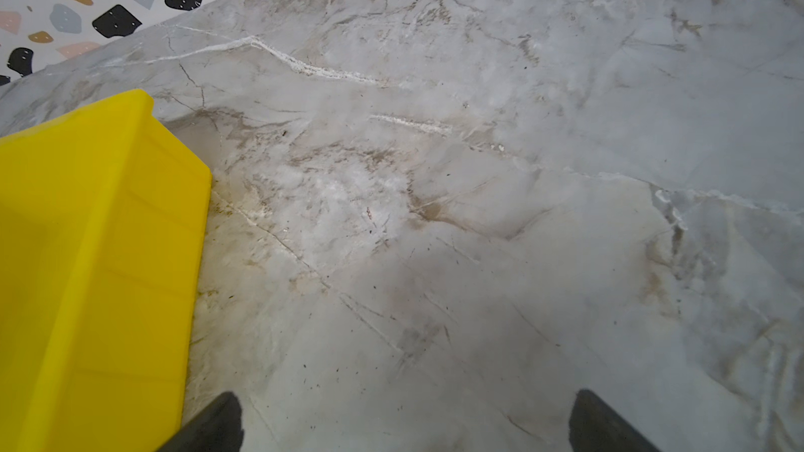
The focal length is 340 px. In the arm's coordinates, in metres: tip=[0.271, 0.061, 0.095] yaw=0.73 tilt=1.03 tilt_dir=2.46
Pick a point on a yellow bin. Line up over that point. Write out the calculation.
Yellow bin: at (70, 209)
Going straight down, the gripper lands at: (446, 418)
Error right in the picture ≈ -0.293 m
Error up in the picture ≈ 0.142 m
Picture right, in the arm's axes = (cos(yaw), sin(yaw)) = (cos(0.73), sin(0.73)) = (0.745, 0.667)
Picture up, in the arm's axes = (-sin(yaw), cos(yaw)) = (-0.667, 0.745)
Move = error right × picture right + error up × picture up = -0.293 × (0.745, 0.667) + 0.142 × (-0.667, 0.745) = (-0.313, -0.090) m
Goal = tip + move = (0.271, 0.061) + (-0.313, -0.090) = (-0.042, -0.029) m
Length of the move = √((-0.313)² + (-0.090)²) = 0.326 m
Lined up before moving (within 0.02 m)? 0.326 ≥ 0.02, so no
